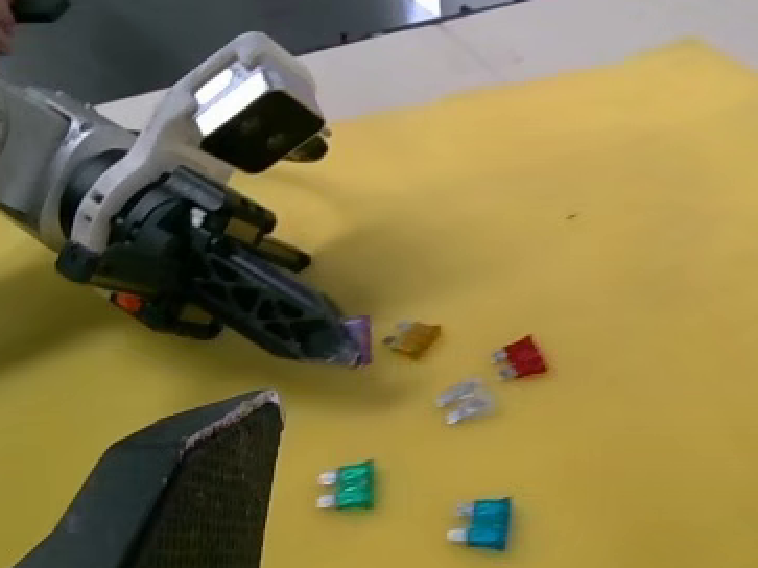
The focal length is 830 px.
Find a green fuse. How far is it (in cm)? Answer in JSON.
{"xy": [345, 485], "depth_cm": 28.9}
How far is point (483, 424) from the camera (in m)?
0.314
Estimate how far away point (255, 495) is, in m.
0.096
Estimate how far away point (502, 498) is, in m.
0.286
